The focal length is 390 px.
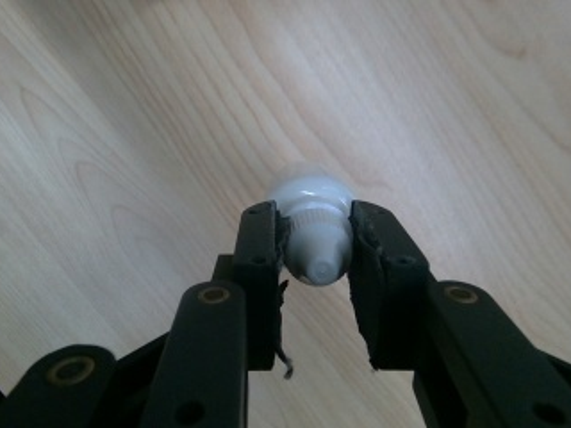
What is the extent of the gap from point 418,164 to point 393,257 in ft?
0.467

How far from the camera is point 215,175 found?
20.7cm

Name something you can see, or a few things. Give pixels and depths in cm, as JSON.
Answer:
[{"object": "white bottle", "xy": [311, 230], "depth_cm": 9.8}]

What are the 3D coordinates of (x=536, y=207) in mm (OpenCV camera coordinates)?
(138, -3, 213)

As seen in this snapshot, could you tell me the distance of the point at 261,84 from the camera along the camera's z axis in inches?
7.82

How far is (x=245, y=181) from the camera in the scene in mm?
207

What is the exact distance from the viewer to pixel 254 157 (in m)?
0.205

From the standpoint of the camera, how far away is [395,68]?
199 mm

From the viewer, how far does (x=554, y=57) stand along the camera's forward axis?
199mm

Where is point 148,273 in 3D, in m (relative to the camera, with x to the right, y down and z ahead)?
(-0.076, 0.033, 0.215)

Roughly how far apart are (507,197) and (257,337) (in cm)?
18.5

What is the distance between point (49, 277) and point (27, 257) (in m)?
0.016

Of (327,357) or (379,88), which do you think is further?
(327,357)

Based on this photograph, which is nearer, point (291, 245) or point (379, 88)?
point (291, 245)

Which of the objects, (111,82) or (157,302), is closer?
(111,82)

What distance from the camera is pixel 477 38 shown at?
7.75 inches

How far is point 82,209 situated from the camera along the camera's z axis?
20.9 cm

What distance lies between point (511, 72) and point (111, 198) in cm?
22.1
